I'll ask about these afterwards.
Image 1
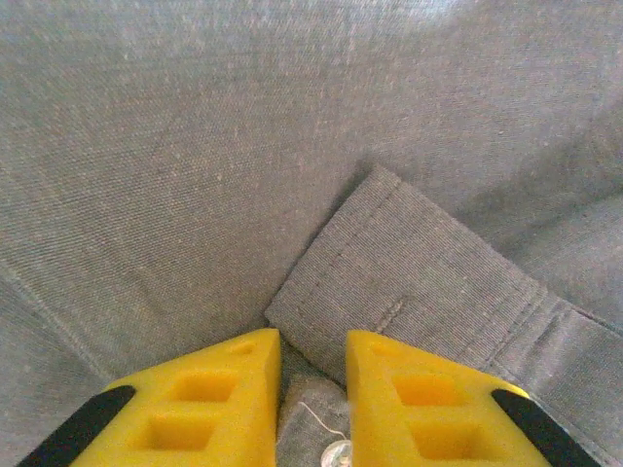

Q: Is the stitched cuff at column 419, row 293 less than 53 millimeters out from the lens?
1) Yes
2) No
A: 2
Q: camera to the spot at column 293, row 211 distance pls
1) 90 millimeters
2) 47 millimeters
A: 1
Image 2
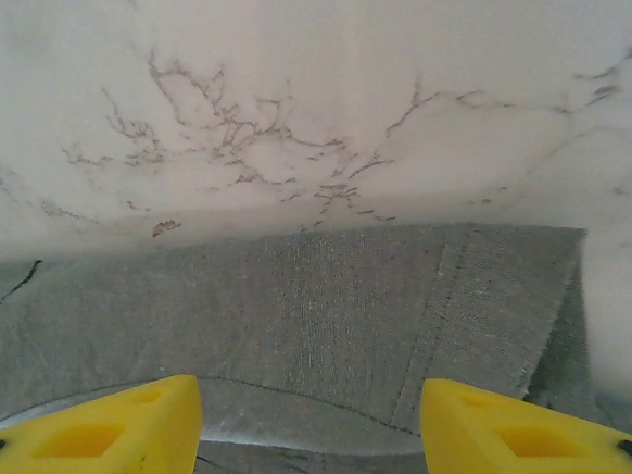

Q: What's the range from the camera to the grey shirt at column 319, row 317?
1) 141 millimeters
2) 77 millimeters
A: 1
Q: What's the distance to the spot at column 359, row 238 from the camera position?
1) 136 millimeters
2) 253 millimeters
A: 1
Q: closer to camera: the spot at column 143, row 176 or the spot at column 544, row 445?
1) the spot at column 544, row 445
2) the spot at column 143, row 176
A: 1
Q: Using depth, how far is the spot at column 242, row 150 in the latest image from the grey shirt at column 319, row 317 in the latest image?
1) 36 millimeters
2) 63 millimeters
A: 2
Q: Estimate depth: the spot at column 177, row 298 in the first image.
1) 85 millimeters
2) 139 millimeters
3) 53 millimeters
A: 1
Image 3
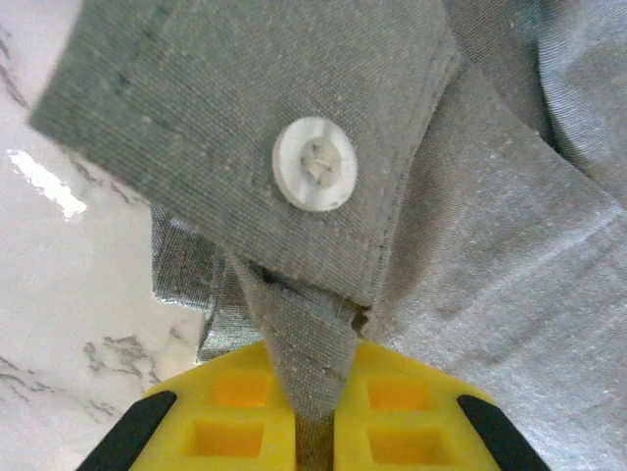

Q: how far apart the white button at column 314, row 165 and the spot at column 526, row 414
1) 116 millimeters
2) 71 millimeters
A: 1
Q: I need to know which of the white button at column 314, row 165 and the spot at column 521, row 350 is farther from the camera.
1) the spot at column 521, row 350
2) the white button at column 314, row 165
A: 1
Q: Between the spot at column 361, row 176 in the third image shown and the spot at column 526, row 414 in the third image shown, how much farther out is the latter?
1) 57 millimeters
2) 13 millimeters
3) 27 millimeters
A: 1
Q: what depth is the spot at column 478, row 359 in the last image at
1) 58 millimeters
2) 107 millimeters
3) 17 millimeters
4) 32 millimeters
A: 2
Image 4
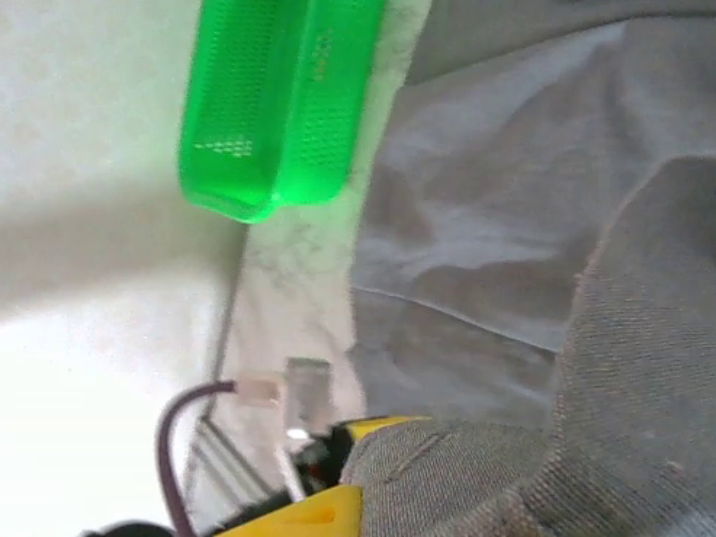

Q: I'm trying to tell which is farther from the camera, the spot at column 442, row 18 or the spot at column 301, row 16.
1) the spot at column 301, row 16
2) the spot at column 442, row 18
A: 1
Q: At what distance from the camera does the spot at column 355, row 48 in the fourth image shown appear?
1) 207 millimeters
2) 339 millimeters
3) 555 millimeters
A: 3
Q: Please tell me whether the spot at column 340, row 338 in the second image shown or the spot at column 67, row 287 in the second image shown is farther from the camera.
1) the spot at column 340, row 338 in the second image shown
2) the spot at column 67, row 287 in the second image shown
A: 2
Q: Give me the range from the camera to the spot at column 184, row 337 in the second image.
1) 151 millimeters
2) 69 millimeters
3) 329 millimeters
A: 1
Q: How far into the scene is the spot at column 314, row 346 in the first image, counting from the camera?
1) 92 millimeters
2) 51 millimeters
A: 1
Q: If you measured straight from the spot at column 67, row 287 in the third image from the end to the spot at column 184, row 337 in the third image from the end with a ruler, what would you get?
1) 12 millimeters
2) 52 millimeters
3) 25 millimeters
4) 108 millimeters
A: 2
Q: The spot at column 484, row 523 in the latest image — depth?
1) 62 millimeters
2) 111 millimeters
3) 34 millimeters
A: 1
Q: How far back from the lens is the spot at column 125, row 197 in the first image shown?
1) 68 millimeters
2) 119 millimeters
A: 1
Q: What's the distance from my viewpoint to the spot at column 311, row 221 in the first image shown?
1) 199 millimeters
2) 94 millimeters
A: 2
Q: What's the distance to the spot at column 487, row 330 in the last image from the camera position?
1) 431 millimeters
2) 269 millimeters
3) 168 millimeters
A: 1
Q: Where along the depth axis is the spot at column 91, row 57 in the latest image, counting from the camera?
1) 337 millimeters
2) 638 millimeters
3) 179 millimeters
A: 2
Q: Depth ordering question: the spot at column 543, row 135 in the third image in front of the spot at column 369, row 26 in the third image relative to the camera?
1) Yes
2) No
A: 2
